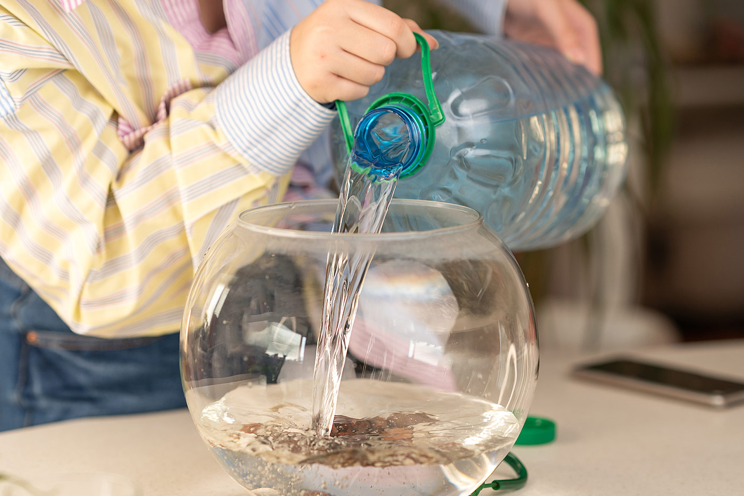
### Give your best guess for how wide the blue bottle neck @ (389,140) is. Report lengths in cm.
4.7

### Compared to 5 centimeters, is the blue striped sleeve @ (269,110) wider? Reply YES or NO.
YES

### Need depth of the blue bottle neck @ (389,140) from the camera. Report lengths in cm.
68.0

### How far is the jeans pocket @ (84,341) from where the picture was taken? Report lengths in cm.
92.2

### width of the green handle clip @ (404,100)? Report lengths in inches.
2.4

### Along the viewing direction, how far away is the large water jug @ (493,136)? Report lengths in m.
0.758

